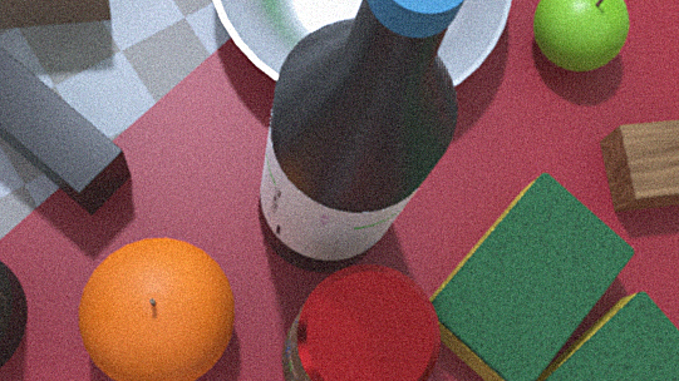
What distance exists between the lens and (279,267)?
1.799ft

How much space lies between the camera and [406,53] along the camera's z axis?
296mm

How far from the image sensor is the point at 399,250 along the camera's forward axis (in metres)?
0.56

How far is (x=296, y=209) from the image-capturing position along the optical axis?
1.428 ft

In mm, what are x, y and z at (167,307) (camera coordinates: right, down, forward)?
(-84, 57, 463)

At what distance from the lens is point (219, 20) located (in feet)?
1.92

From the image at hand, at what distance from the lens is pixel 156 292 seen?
1.522ft

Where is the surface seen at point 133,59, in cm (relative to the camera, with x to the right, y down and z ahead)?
(-12.4, -7.9, 57.3)

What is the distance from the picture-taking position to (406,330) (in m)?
0.42

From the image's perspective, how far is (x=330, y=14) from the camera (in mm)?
589

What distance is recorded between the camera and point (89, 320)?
1.541 ft

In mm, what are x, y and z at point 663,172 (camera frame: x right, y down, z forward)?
(196, -11, 556)
